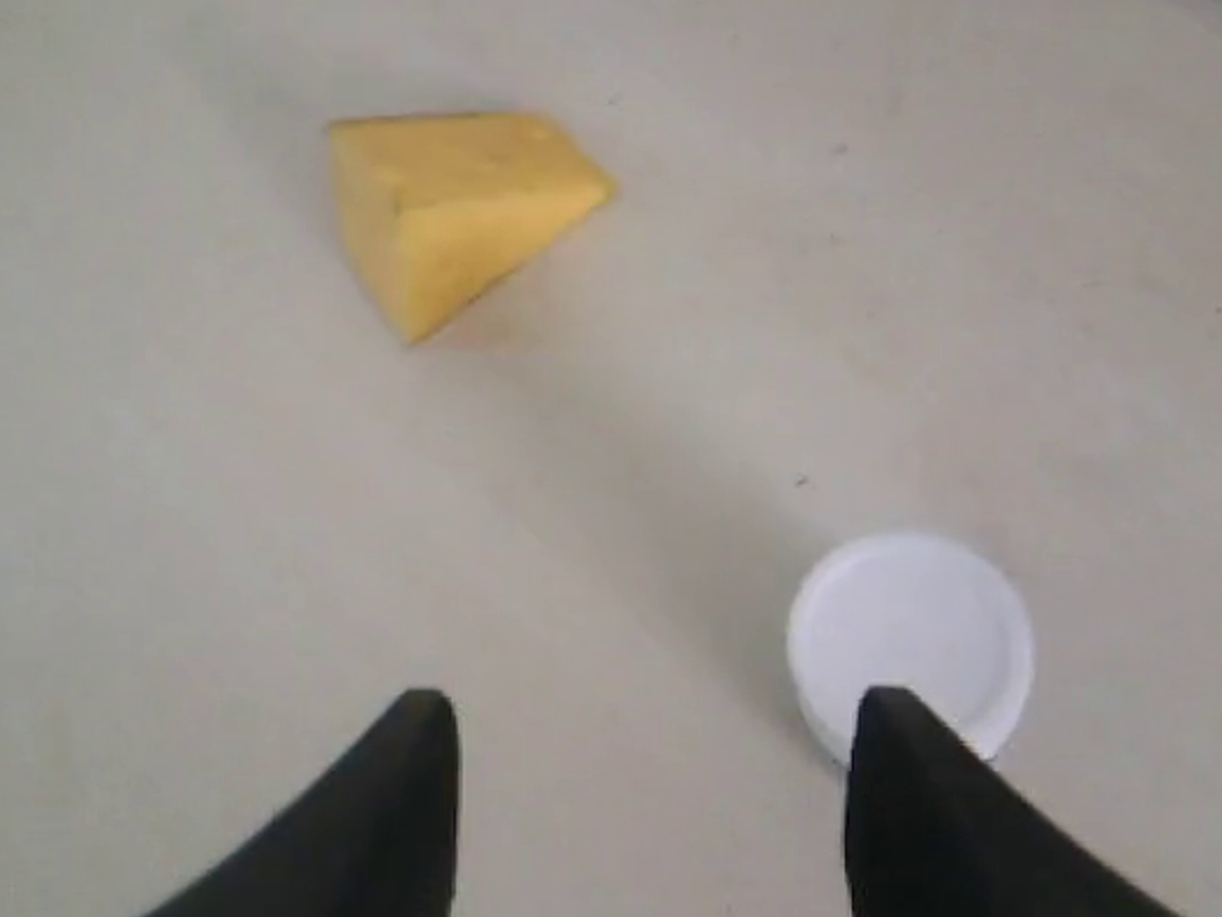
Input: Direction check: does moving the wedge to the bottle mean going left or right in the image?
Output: right
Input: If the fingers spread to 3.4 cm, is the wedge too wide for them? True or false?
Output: True
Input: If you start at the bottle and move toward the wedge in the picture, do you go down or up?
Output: up
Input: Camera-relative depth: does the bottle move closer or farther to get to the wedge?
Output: farther
